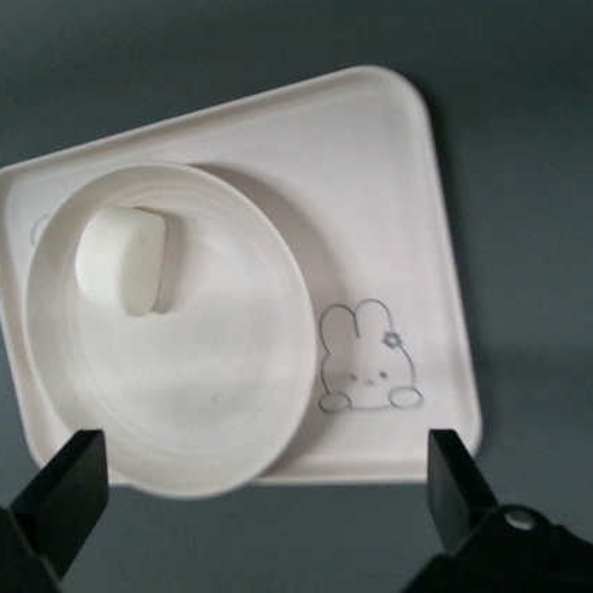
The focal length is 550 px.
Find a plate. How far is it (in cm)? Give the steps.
Position in the image: (196, 387)
Opposite edges: (56, 211), (288, 442)
Size in pixels = √((288 − 56)² + (442 − 211)²) = 327 px
True size ≈ 19.7 cm
Distance from the camera = focal length × true size / size in pixels = 550 × 19.7 / 327 = 33.1 cm
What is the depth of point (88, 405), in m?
0.36
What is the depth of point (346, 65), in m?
0.29
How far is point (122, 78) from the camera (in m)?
0.33
